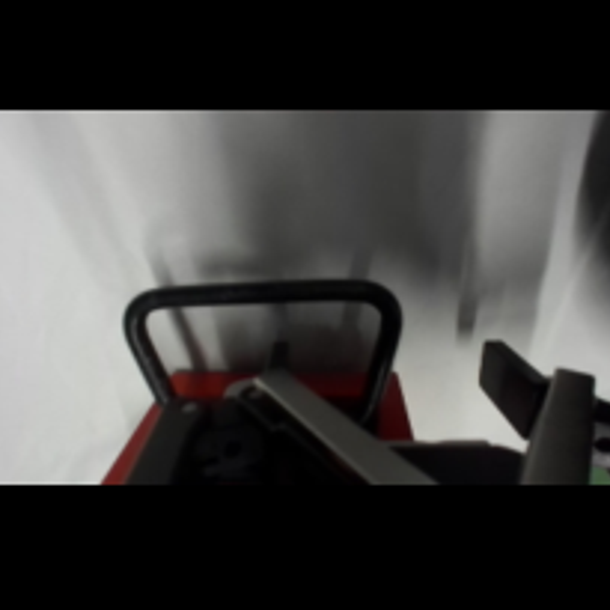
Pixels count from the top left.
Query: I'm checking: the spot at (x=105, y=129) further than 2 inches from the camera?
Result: yes
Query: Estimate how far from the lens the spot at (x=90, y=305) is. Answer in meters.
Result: 0.180 meters or so.
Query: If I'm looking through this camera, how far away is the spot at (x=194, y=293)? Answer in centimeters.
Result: Looks like 13.4 centimeters.
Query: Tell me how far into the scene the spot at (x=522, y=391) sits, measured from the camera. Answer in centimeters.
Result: Close to 11.8 centimeters.
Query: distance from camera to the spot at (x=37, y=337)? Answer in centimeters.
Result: Depth: 19.1 centimeters.
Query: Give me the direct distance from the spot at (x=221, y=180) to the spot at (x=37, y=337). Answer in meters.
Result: About 0.133 meters.
